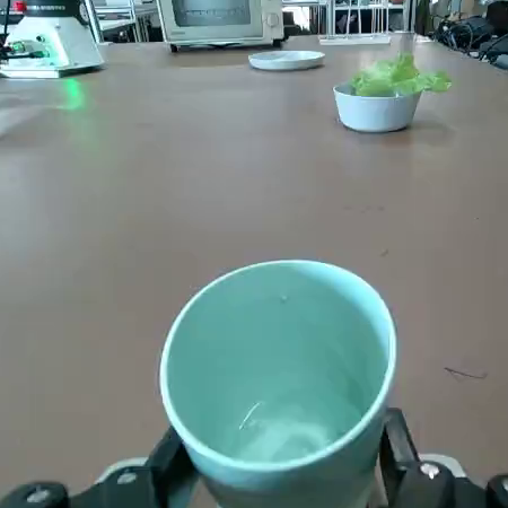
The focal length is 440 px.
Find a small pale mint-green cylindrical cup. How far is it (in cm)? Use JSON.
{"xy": [279, 360], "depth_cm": 16.2}
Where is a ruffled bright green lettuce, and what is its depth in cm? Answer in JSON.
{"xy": [387, 78], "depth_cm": 59.1}
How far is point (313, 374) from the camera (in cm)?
16.5
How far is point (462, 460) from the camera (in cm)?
18.2
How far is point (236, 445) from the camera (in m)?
0.16
